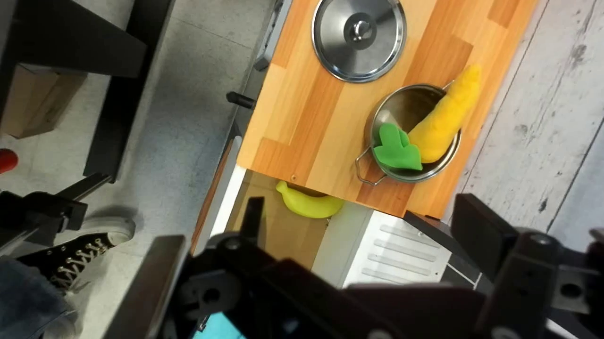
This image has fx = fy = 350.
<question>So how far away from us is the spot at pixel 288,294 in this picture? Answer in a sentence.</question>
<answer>Looking through the camera, the spot at pixel 288,294 is about 84 millimeters away.</answer>
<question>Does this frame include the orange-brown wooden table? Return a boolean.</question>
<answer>True</answer>
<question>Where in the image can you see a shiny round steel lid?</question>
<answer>359,41</answer>
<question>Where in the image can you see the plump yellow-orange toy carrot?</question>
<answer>441,121</answer>
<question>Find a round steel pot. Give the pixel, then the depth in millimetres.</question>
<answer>402,102, 381 millimeters</answer>
